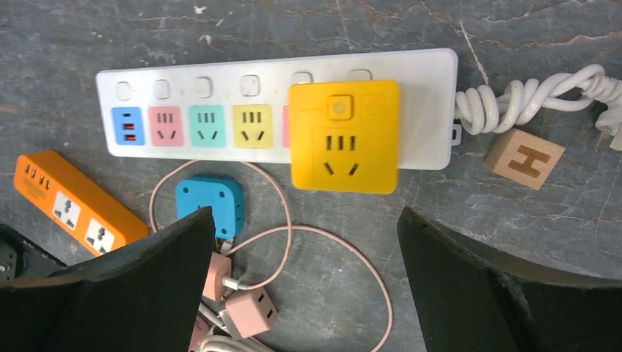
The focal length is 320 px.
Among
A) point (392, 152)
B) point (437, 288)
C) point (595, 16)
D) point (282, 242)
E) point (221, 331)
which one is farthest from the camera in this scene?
point (221, 331)

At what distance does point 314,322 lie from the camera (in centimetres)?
30.7

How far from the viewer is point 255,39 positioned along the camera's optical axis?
0.263 m

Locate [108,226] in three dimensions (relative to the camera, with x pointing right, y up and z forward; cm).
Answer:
(-20.6, -5.0, 32.2)

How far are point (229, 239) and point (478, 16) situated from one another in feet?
0.904

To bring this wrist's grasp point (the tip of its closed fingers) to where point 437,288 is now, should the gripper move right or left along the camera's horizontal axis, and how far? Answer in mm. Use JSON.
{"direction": "right", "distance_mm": 44}

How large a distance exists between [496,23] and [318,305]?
26.9 cm

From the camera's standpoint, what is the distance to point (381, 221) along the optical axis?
26.5 centimetres

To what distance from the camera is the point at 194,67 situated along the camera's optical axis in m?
0.252

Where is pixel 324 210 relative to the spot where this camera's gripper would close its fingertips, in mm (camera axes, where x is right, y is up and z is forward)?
(15, -12, 129)

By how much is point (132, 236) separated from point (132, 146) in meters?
0.100

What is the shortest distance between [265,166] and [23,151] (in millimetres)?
325

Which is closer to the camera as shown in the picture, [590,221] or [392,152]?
[392,152]

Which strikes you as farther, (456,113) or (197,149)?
(197,149)

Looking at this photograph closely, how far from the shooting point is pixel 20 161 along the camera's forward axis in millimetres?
341

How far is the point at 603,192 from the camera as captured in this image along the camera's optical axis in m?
0.213

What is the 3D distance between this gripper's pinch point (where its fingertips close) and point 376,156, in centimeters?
4.8

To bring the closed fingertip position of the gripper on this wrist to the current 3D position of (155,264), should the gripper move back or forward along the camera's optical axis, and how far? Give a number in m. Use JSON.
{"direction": "back", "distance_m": 0.059}

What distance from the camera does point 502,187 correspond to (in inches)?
9.10

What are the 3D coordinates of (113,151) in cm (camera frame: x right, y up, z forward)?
(-18.5, 2.4, 29.7)

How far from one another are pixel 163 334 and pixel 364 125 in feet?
0.407

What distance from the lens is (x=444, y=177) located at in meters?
0.242

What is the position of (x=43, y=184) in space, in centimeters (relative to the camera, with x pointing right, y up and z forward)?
(-28.6, -0.8, 33.8)

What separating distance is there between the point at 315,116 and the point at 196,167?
0.594 ft

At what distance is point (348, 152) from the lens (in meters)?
0.169

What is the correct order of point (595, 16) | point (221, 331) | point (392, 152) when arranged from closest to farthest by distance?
point (392, 152) < point (595, 16) < point (221, 331)

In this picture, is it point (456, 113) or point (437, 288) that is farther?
point (456, 113)
